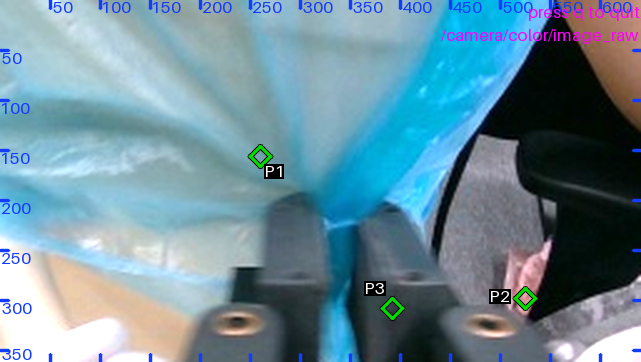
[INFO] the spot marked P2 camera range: 115.9 cm
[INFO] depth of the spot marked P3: 8.3 cm
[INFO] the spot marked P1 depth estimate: 12.6 cm
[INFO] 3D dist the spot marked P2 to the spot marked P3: 117.7 cm
